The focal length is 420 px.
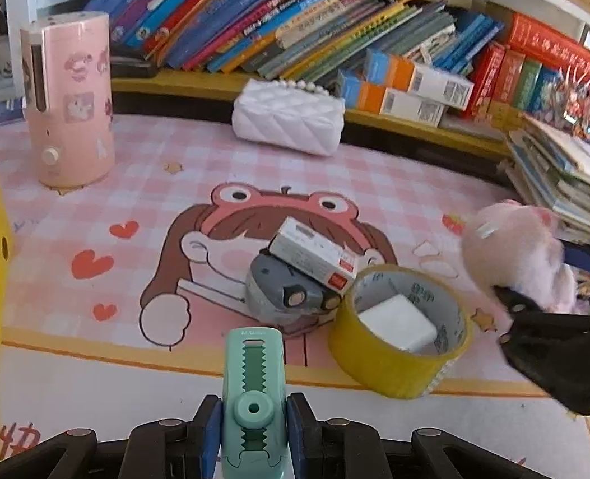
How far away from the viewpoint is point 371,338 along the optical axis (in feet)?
0.76

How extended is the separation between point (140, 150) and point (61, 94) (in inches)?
5.32

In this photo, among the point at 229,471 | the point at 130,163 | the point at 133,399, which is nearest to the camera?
the point at 229,471

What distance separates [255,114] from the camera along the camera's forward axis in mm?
443

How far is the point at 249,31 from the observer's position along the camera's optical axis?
52.1 centimetres

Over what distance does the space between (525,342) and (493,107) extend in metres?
0.53

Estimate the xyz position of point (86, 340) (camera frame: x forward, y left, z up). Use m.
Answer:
(0.233, 0.131, -0.061)

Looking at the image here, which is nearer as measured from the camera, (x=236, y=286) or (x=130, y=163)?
(x=236, y=286)

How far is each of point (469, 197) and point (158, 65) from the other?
44.9cm

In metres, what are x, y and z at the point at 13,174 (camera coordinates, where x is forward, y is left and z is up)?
(0.365, 0.291, 0.080)

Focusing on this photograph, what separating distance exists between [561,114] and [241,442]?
0.63 metres

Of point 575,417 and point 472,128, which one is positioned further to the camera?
point 472,128

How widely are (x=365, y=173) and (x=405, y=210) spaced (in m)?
0.07

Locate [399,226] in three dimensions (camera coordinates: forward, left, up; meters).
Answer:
(0.401, -0.102, 0.015)

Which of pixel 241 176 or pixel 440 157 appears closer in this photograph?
pixel 241 176

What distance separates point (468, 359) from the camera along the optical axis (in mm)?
283

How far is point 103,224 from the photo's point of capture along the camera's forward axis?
12.76 inches

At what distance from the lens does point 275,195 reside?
0.40 metres

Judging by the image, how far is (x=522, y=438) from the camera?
0.23m

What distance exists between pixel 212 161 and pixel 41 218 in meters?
0.18

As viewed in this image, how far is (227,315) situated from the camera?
27.3 cm

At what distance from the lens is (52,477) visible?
0.06 m

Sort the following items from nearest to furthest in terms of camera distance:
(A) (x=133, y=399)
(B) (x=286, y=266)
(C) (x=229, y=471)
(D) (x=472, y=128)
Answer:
1. (C) (x=229, y=471)
2. (A) (x=133, y=399)
3. (B) (x=286, y=266)
4. (D) (x=472, y=128)
